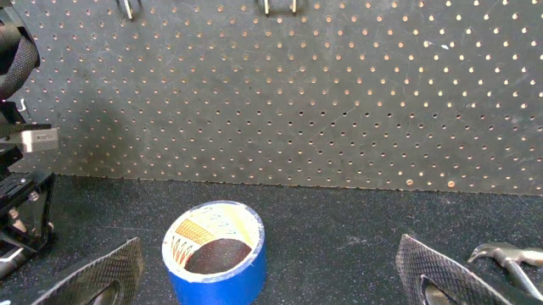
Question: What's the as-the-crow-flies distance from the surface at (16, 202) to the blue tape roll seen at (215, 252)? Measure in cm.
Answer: Around 18.0 cm

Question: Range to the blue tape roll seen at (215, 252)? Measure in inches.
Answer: Around 11.2 in

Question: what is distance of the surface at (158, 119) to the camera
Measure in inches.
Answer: Around 14.2 in

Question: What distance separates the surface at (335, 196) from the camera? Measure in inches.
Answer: Around 14.1 in

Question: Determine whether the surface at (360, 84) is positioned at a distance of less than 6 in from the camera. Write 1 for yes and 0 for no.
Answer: 0

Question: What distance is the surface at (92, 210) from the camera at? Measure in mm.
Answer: Around 351 mm

